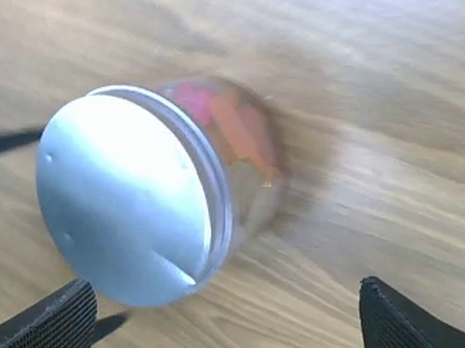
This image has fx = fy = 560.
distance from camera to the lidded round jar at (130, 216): 8.1 inches.
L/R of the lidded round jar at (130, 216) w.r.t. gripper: Left.
